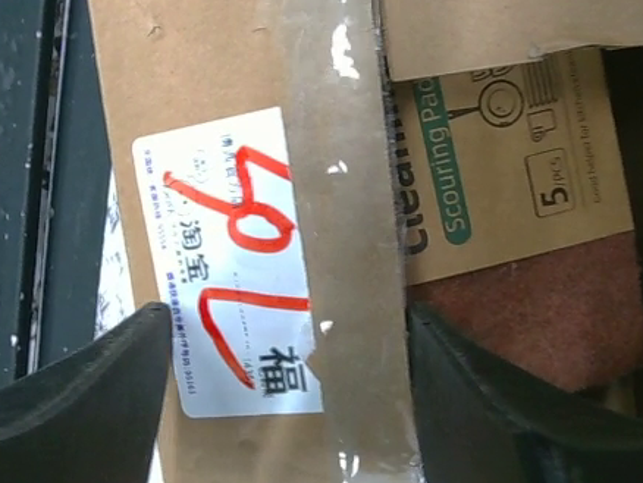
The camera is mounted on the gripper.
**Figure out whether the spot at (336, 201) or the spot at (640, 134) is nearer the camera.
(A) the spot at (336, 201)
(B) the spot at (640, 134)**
A

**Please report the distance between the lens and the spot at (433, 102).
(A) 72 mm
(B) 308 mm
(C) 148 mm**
C

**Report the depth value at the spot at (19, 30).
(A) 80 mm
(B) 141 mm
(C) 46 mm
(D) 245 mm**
D

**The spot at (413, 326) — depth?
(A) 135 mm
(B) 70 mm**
A

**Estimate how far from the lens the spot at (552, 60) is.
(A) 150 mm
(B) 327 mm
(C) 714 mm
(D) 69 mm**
A

